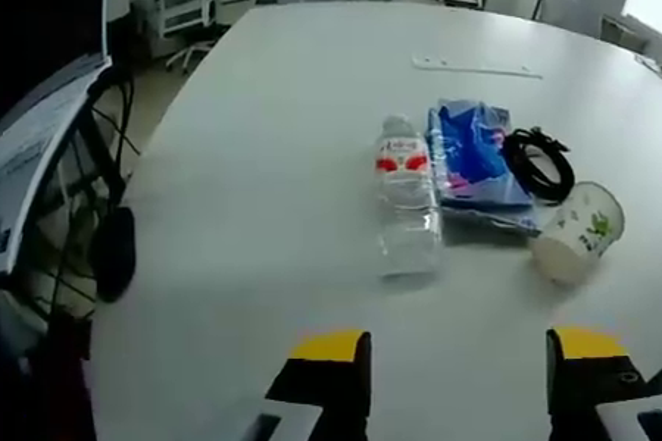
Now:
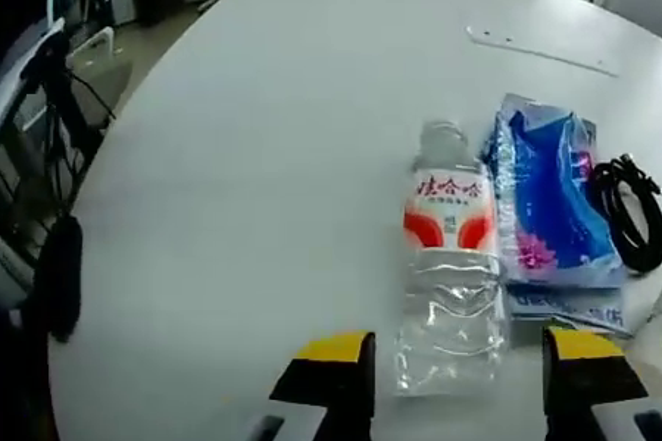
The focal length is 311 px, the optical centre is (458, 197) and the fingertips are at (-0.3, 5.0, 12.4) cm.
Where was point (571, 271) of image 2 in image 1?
[486, 189]
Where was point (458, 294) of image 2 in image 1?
[412, 208]
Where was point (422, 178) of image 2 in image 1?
[383, 143]
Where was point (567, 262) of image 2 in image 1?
[486, 189]
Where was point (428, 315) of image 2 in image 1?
[396, 223]
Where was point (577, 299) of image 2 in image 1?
[497, 213]
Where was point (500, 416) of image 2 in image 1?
[453, 287]
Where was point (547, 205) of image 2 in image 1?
[468, 158]
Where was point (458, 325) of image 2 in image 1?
[416, 227]
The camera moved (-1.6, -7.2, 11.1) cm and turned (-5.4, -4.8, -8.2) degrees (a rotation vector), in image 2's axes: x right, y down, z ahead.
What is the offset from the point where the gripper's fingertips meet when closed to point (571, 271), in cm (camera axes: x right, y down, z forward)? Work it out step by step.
In image 1: (486, 189)
Lens distortion: small
With the camera's turn undone = (486, 189) rotated by (5.4, 4.8, 8.2) degrees = (516, 165)
Parallax in y = 165 - 271 = -106 px
Pixels from centre = 165 - 197 = -32 px
Depth = (focal length * move down - pixels from centre * move ahead) / parallax = (311 * (-7.2) - (-32) * 11.1) / (-106) = (-2239.2 - (-355.2)) / (-106) = -1884 / (-106) = 17.8 cm
Right of the camera: about 6.9 cm
Down from the camera: about 4.5 cm
From the fingertips = (right, down, depth) - fingertips = (6.9, 4.5, 17.8) - (-0.3, 5.0, 12.4) = (7.2, -0.5, 5.4) cm
Would the fingertips close on that exact spot? no
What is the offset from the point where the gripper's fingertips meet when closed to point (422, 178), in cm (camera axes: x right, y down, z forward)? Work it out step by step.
In image 1: (383, 143)
Lens distortion: small
With the camera's turn undone = (383, 143) rotated by (5.4, 4.8, 8.2) degrees = (419, 105)
Parallax in y = 105 - 178 = -73 px
Pixels from centre = 105 - 197 = -92 px
Depth = (focal length * move down - pixels from centre * move ahead) / parallax = (311 * (-7.2) - (-92) * 11.1) / (-73) = (-2239.2 - (-1021.2)) / (-73) = -1218 / (-73) = 16.7 cm
Right of the camera = (x - centre x) * depth / focal length = (422 - 458) * 16.7 / 311 = -1.9 cm
Down from the camera = (y - centre y) * depth / focal length = (178 - 197) * 16.7 / 311 = -1.0 cm
From the fingertips = (right, down, depth) - fingertips = (-1.9, -1.0, 16.7) - (-0.3, 5.0, 12.4) = (-1.6, -6.0, 4.3) cm
Would the fingertips close on that exact spot? no
